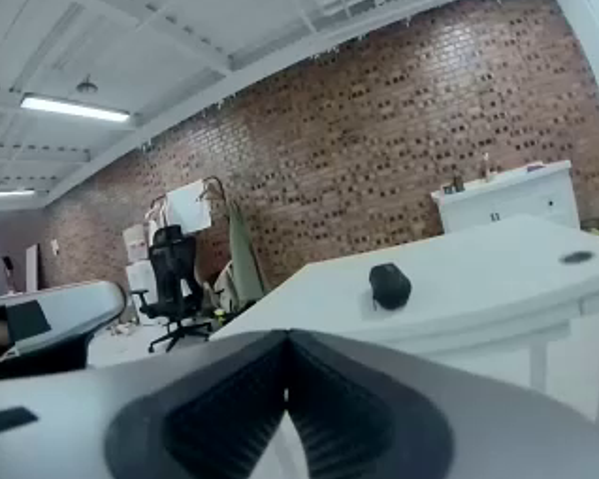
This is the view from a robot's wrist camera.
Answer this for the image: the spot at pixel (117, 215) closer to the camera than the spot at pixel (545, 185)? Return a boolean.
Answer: False
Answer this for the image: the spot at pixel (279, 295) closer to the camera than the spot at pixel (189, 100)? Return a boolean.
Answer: True
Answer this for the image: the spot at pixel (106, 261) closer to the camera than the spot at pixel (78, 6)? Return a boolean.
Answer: False
